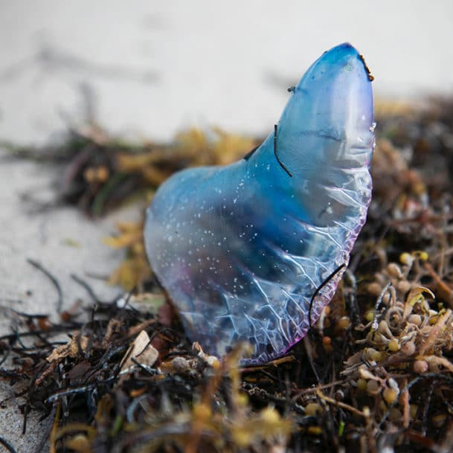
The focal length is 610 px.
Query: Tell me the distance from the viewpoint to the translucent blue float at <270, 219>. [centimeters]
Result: 18.8
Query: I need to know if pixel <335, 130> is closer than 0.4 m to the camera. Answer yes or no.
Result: yes
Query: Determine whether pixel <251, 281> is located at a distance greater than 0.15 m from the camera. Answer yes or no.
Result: yes
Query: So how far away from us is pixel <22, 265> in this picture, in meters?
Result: 0.255
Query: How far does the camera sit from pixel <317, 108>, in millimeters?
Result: 175
